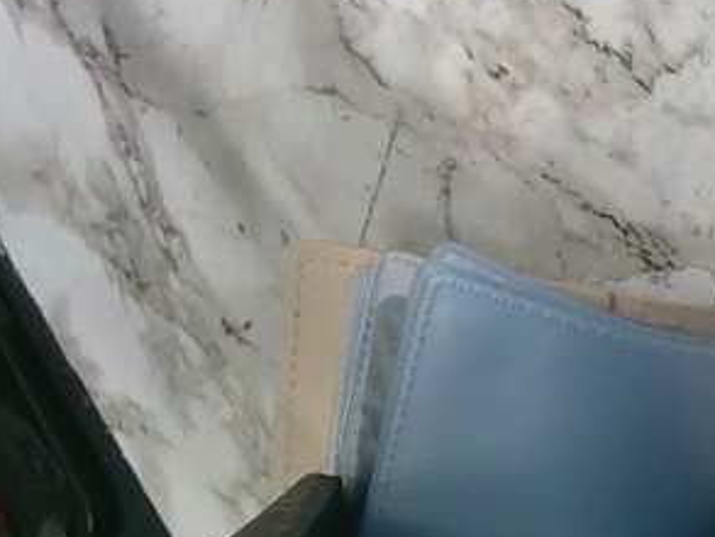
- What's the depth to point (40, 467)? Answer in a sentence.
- The z-distance from the camera to point (40, 467) is 16.0 centimetres.
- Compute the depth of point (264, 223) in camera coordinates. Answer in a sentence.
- The depth of point (264, 223) is 25.0 centimetres.
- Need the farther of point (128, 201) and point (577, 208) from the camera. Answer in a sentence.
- Measured from the camera, the farther of point (128, 201) and point (577, 208) is point (128, 201).
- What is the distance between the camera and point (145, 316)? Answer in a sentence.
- The camera depth at point (145, 316) is 30.4 centimetres.
